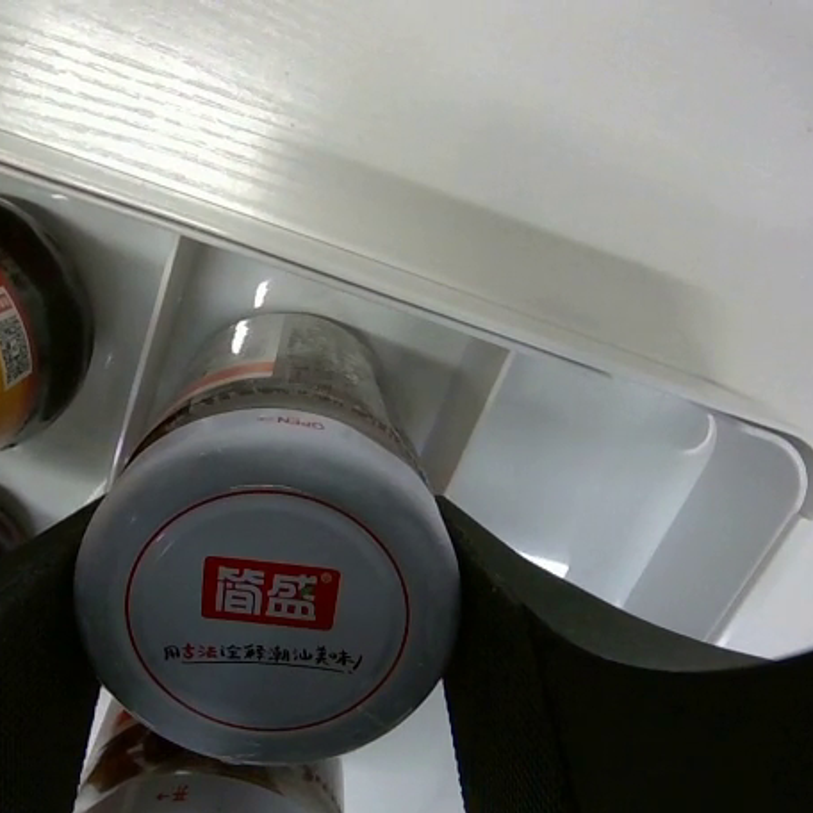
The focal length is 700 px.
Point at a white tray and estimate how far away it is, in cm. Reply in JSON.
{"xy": [580, 468], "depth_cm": 20.3}
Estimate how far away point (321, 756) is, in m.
0.112
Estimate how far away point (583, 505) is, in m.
0.207
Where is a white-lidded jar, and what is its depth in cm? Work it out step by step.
Location: (268, 608)
Edge pixels: (81, 628), (423, 481)
Apparent size = √((423 − 81)² + (628 − 481)²) = 372 px
Physical size ≈ 5.6 cm
Depth = focal length × physical size / apparent size = 700 × 5.6 / 372 = 10.5 cm
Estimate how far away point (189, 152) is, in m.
0.180
